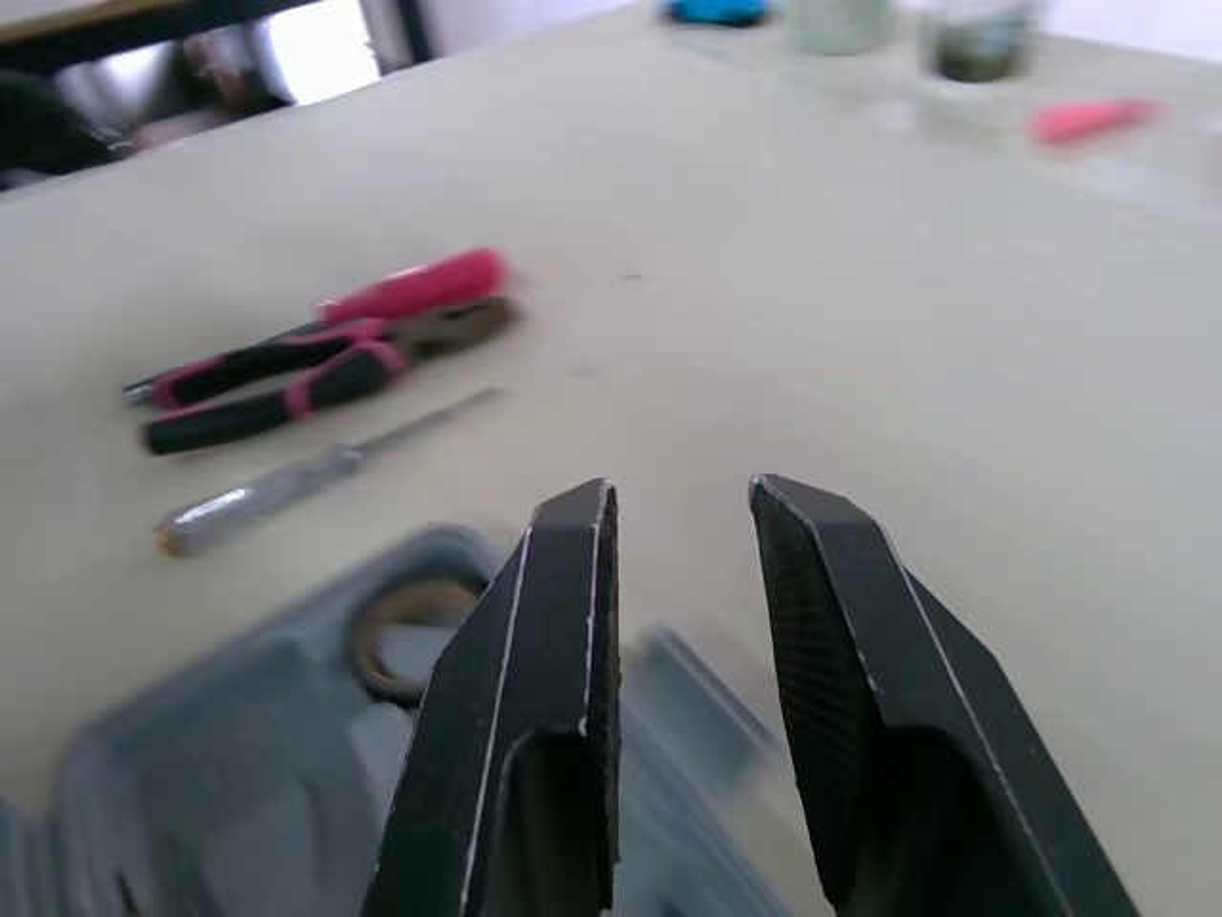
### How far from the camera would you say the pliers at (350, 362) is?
about 0.315 m

